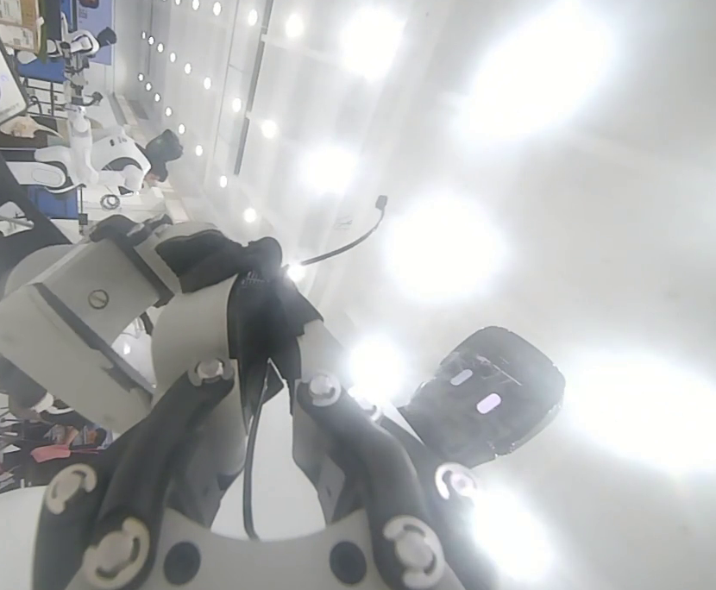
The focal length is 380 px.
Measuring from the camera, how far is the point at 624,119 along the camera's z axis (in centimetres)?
317.3

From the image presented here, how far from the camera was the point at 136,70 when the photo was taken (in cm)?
589.1

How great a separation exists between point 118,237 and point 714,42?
3.857 metres

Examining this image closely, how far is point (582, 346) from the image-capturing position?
3.411m

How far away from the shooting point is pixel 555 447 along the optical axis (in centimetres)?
353.0

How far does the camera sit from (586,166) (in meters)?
3.312

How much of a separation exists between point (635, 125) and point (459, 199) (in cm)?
125.5

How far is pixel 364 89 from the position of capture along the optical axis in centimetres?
446.7

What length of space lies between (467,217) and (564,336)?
126.1 cm

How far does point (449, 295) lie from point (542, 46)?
2.162 meters

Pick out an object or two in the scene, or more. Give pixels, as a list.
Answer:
- zip tie (358, 241)

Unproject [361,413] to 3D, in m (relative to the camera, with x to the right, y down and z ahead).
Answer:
(-0.001, 0.027, 0.089)

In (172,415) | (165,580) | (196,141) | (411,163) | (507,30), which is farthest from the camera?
(196,141)

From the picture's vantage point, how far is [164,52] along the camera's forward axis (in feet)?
19.925

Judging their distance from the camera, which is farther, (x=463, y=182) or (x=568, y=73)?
(x=463, y=182)

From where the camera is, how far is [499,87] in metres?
3.656

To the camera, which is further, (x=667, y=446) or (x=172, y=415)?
(x=667, y=446)

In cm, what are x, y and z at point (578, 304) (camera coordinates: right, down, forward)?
(160.3, 6.9, 340.1)
